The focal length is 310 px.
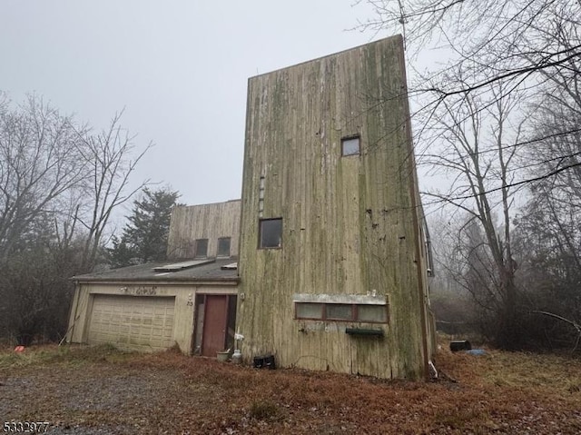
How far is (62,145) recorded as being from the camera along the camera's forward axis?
65.3 feet

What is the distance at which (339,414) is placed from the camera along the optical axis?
16.6 feet

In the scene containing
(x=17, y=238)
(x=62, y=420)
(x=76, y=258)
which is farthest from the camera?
(x=17, y=238)

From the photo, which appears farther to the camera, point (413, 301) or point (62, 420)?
point (413, 301)

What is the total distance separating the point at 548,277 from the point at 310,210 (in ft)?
36.1

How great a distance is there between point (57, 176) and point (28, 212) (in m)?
2.77

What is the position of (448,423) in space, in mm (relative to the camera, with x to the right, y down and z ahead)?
(2356, 3065, 4566)

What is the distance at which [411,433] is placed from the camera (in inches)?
169

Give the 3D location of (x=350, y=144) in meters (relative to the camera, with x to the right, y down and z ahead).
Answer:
(1.86, -2.24, 9.48)

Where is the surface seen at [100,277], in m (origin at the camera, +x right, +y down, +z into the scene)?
(-7.83, 2.47, 12.63)

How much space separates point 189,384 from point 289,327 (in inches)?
120

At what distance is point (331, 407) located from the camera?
5.38 metres

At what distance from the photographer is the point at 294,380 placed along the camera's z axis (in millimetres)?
7062

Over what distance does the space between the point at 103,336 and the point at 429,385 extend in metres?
11.7

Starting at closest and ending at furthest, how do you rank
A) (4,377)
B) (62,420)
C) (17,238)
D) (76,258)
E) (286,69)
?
(62,420) < (4,377) < (286,69) < (76,258) < (17,238)

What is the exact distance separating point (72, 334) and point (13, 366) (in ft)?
14.2

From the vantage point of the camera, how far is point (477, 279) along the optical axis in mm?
14734

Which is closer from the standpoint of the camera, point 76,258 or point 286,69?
point 286,69

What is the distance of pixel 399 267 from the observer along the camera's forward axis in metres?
7.98

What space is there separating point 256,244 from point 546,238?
1250 centimetres

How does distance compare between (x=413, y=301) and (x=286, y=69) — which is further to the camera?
(x=286, y=69)

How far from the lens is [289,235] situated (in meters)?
9.52

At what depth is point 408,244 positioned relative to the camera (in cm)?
797
